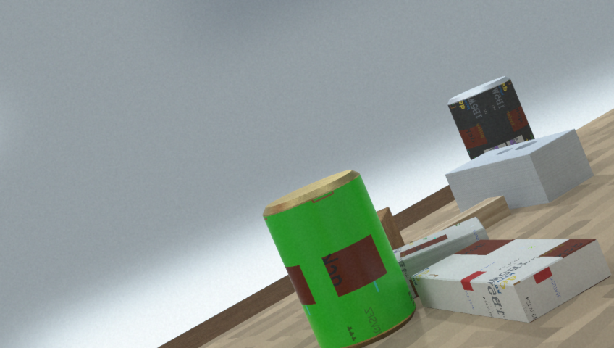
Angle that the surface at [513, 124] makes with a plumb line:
0 degrees
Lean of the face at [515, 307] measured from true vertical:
0 degrees
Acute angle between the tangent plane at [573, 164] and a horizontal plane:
90 degrees
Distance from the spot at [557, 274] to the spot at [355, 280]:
136 millimeters
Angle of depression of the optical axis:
4 degrees
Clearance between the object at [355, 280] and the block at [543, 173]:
213 millimeters
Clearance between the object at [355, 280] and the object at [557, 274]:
4 millimeters
